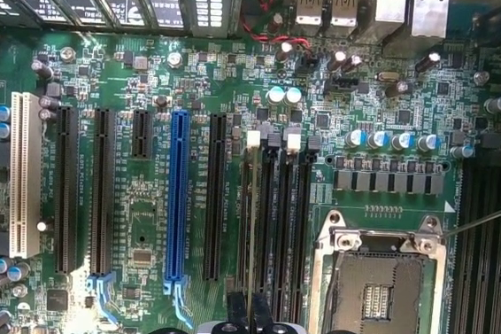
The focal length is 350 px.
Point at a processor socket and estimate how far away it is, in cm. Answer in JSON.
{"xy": [377, 301], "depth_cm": 19.8}
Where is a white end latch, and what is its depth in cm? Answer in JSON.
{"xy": [252, 139], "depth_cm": 17.3}
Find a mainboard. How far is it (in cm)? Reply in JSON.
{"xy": [137, 221], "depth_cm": 19.3}
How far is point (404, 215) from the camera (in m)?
0.196
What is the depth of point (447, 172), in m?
0.195
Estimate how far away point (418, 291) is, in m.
0.197
